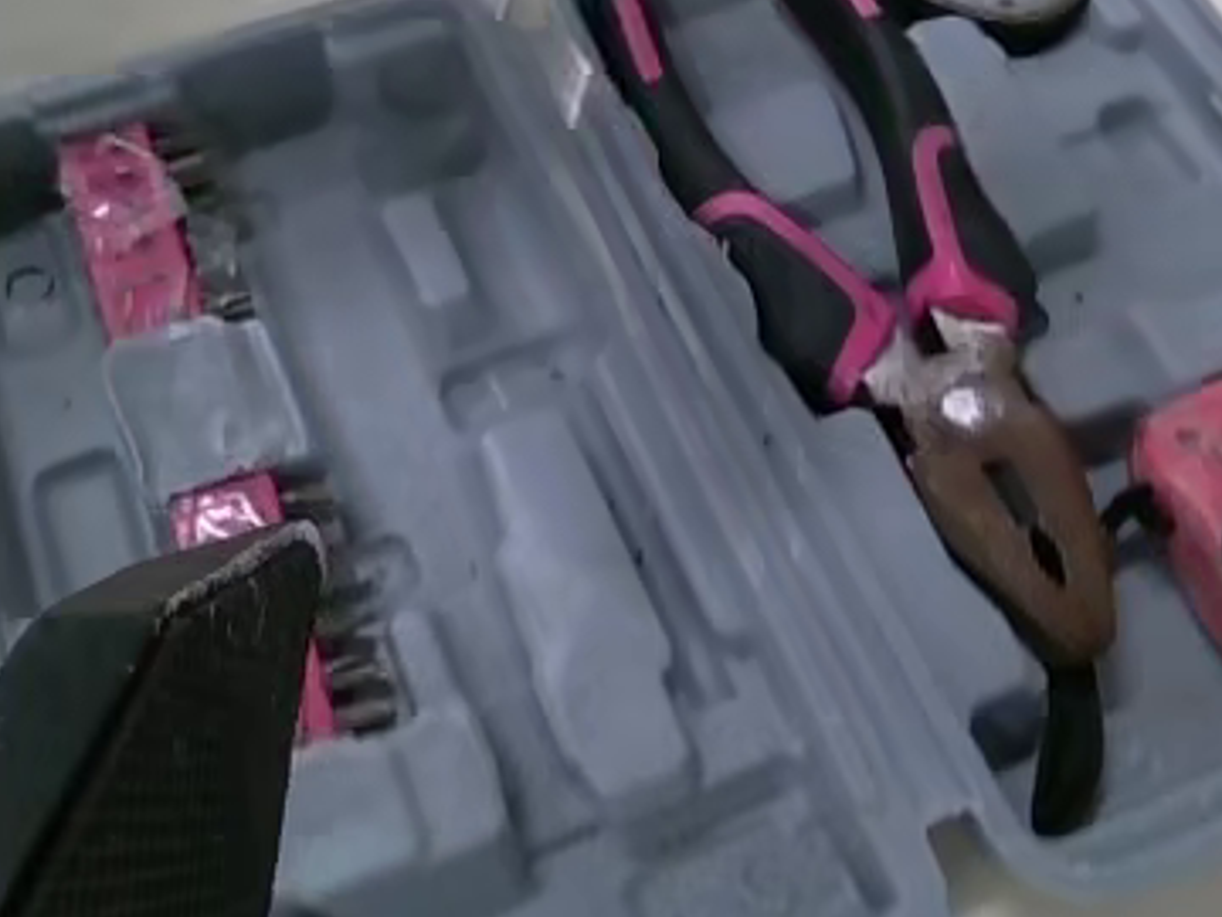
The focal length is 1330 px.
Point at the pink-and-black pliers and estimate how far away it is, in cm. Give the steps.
Pixel: (924, 351)
Edge pixels: (777, 358), (1012, 236)
Size in the image = sqrt((1012 - 777)^2 + (358 - 236)^2) = 265 px
Actual size ≈ 4.7 cm
Depth = focal length * actual size / size in the image = 1330 * 4.7 / 265 = 23.6 cm
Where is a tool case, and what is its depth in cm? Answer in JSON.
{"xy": [626, 864], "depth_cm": 18.6}
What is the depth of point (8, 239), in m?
0.24
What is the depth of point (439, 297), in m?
0.23
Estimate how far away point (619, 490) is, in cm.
21.8
